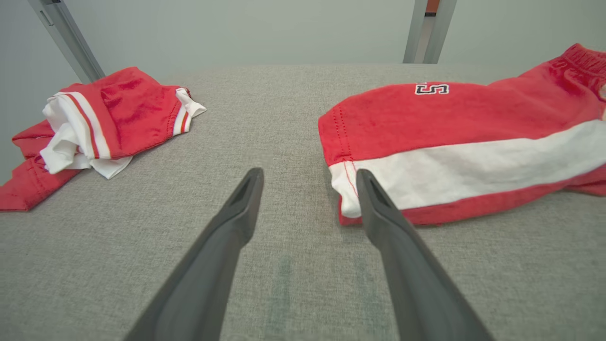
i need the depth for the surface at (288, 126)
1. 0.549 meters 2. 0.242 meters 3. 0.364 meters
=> 2.
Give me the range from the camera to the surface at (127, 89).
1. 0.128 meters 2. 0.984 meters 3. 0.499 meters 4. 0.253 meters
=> 4.
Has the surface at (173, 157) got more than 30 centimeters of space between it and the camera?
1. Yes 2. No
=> 2.
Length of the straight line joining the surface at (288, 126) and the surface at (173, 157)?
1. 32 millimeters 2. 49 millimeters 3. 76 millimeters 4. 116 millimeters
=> 4.
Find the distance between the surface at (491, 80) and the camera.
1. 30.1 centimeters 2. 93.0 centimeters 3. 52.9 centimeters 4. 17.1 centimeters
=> 1.
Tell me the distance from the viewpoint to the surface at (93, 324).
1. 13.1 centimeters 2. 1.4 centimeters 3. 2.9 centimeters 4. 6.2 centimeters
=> 1.
